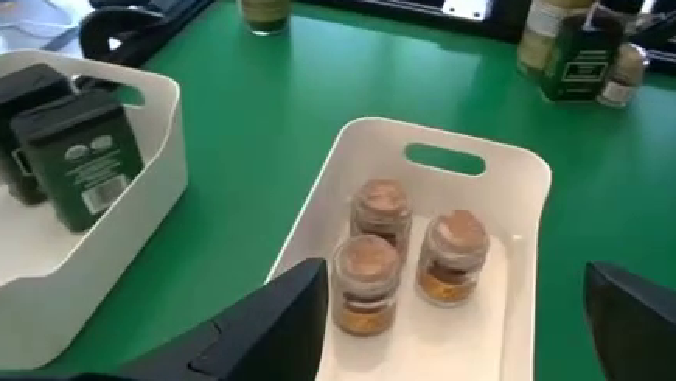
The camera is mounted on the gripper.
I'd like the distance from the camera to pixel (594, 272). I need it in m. 0.096 m
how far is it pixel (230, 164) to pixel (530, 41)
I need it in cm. 33.6 cm
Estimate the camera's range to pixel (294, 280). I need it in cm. 9.3 cm
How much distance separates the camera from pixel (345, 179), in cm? 34.6 cm
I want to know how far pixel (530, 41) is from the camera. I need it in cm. 51.8 cm
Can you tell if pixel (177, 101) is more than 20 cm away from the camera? yes
